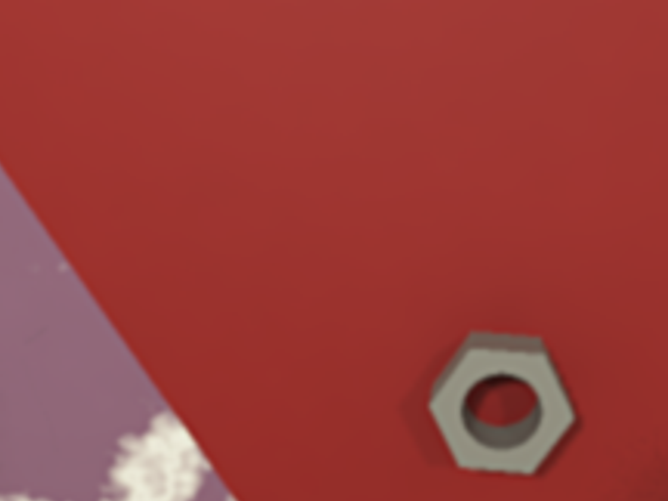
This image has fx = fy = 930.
Prompt: Work out how far the spot at (344, 487) is from the camera's viewpoint. (Unit: millimetres) A rough figure will do. Just the number.
Response: 311

Prompt: Distance from the spot at (276, 338) to the spot at (168, 88)? (Unit: millimetres) A rough figure will do. Just the number.
Response: 83

Prompt: How far from the camera would you say the spot at (276, 338) is? (Unit: millimetres) A rough figure will do. Just the number.
Response: 306

Prompt: Work out how far the spot at (657, 60) is from the nut at pixel (514, 437). (Unit: millimetres) A rough figure will do. Just the number.
Response: 122

Prompt: i need the depth for the spot at (657, 60)
(Unit: millimetres) A rough figure will do. Just the number.
Response: 272

